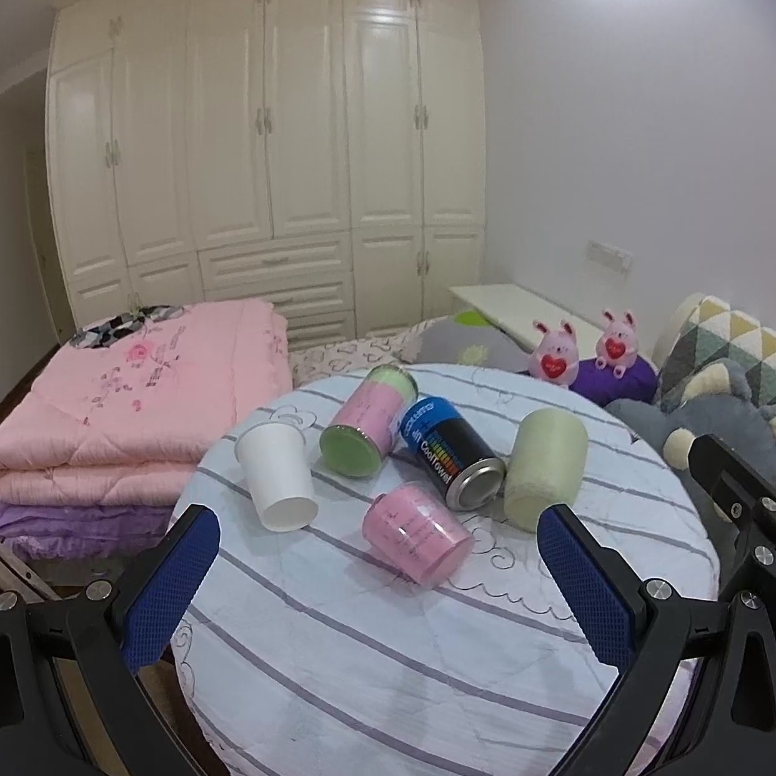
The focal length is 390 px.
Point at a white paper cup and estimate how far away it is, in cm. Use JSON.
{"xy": [277, 477], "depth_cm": 31.5}
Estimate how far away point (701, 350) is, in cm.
72.3
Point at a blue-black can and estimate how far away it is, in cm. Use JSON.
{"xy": [451, 452], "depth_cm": 33.4}
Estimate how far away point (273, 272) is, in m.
1.843
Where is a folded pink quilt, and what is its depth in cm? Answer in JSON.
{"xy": [128, 411], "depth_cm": 77.7}
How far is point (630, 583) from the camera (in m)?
0.066
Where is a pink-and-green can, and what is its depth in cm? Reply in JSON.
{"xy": [364, 430], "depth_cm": 36.0}
